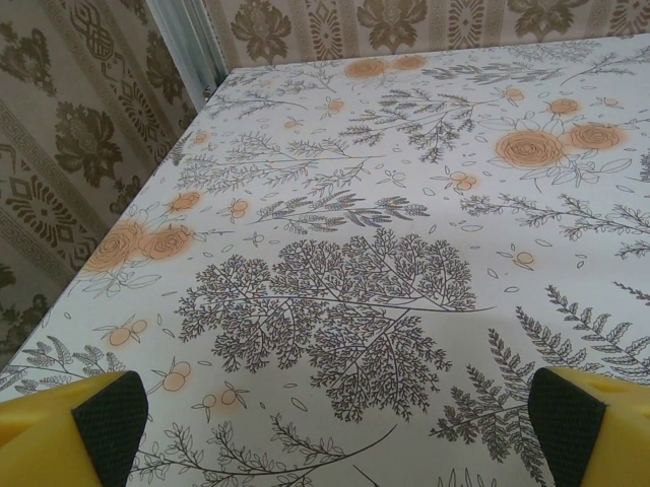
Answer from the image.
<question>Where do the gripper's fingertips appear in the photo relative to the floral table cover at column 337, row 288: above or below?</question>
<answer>below</answer>
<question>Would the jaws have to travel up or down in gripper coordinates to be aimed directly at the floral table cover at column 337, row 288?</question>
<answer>down</answer>
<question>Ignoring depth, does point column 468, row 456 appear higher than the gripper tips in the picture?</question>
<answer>no</answer>
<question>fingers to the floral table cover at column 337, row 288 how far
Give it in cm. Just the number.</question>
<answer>11.4</answer>
